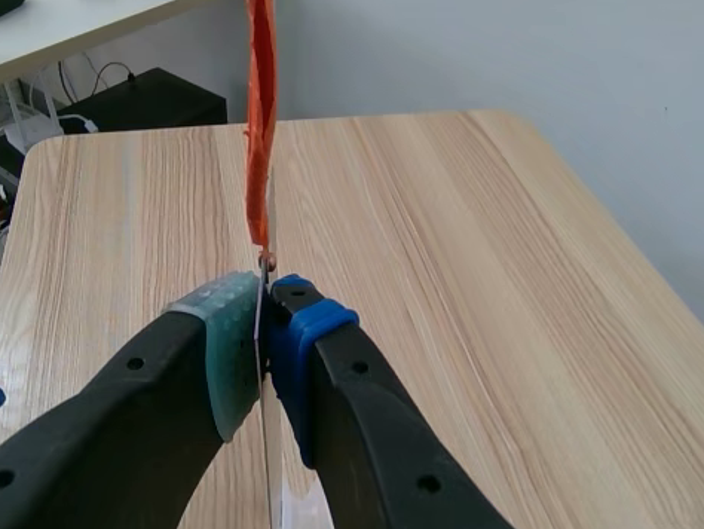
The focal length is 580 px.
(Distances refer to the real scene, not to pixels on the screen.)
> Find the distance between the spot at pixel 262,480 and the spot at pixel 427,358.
~16.5 cm
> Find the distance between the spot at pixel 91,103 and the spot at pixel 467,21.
~76.3 cm
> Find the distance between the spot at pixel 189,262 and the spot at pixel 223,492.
~22.2 cm
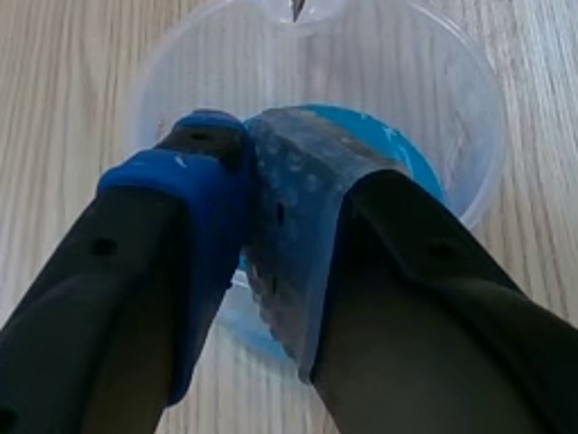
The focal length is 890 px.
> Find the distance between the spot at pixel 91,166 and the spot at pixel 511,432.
~25.9 cm
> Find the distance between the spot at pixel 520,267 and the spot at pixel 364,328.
~20.4 cm
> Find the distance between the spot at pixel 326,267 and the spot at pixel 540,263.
~20.1 cm
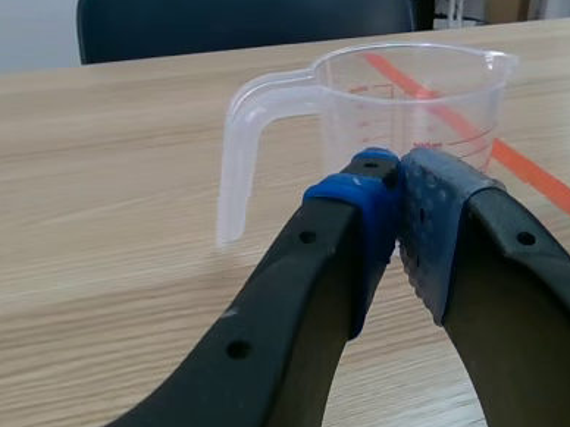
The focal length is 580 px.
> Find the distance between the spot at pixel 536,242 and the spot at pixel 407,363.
~14.4 cm
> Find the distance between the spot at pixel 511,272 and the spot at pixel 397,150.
~15.5 cm
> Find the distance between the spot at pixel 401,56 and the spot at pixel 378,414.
~18.2 cm
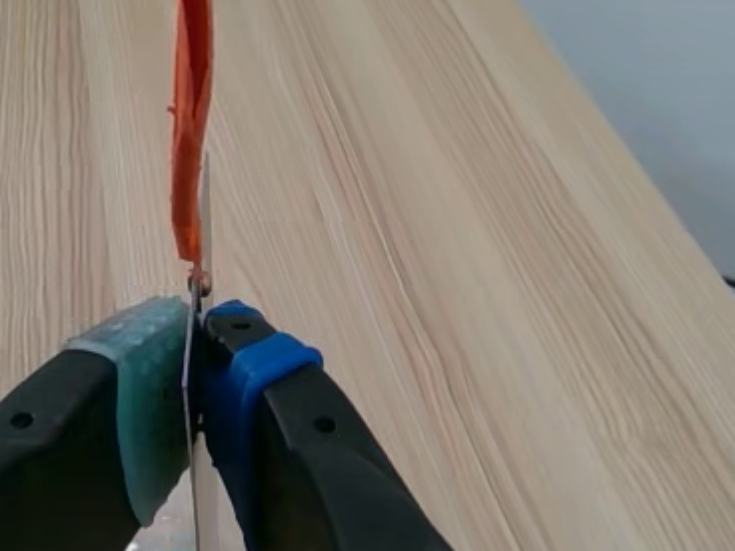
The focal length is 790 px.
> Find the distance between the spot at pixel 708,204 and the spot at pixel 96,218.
~77.4 cm
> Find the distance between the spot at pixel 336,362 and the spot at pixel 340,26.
~34.4 cm
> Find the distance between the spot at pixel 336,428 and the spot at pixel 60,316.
~38.5 cm
